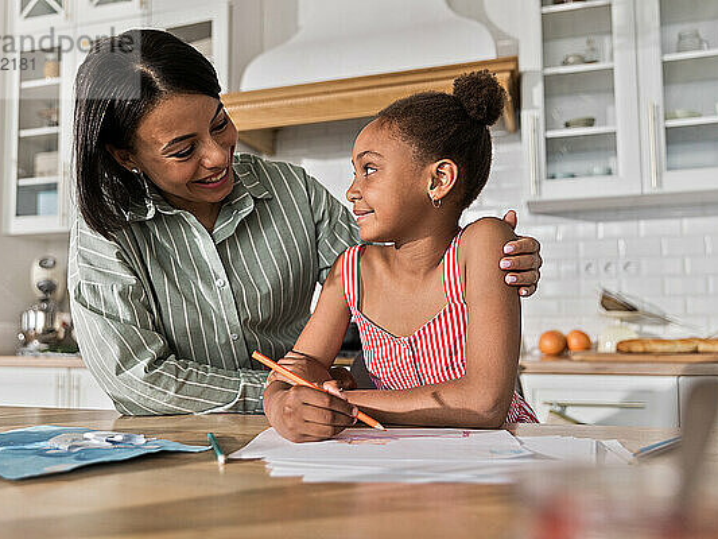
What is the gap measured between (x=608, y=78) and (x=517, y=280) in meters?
1.97

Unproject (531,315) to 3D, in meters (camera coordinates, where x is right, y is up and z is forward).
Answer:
(0.67, -0.18, 2.95)

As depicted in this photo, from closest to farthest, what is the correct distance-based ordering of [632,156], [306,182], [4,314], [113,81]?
[113,81] < [306,182] < [632,156] < [4,314]

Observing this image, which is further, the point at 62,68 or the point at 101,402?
the point at 62,68

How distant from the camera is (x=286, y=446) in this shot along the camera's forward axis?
743 mm

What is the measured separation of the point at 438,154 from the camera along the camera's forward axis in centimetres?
116

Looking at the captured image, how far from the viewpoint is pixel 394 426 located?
36.1 inches

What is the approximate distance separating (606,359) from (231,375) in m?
1.46

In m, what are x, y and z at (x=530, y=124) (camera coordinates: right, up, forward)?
(0.62, 0.53, 2.74)

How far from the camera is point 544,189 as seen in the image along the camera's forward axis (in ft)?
8.90

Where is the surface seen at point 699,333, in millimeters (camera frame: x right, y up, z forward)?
(1248, -235, 2777)

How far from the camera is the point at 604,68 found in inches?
107

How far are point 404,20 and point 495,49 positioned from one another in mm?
415

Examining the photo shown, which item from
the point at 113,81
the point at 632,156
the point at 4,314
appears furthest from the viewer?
the point at 4,314

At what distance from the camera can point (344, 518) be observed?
477 millimetres

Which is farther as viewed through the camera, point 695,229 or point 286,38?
point 286,38

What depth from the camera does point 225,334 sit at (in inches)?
53.3

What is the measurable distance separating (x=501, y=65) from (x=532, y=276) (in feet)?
5.82

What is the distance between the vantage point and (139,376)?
1.16 m

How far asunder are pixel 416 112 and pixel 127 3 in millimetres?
2546

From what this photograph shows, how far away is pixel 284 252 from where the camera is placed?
4.69 feet

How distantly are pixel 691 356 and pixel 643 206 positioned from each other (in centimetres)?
77

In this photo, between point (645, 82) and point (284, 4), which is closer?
point (645, 82)
